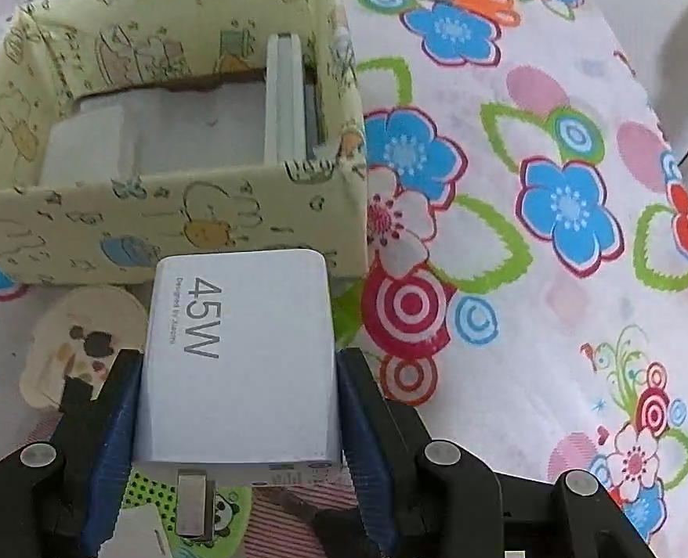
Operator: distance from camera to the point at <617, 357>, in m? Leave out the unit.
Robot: 0.247
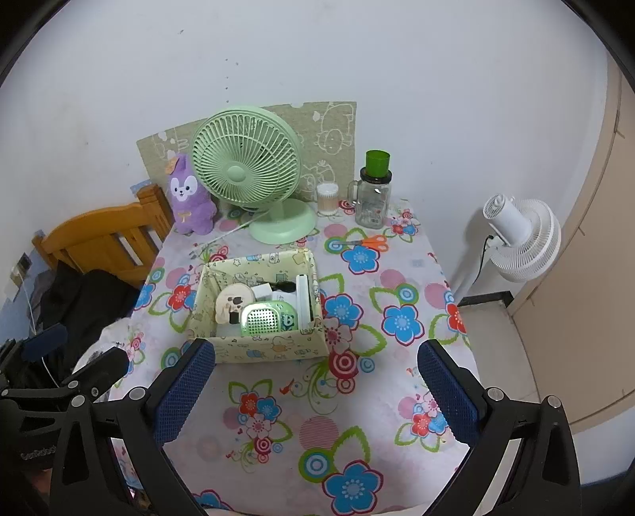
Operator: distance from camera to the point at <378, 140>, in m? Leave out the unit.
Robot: 0.548
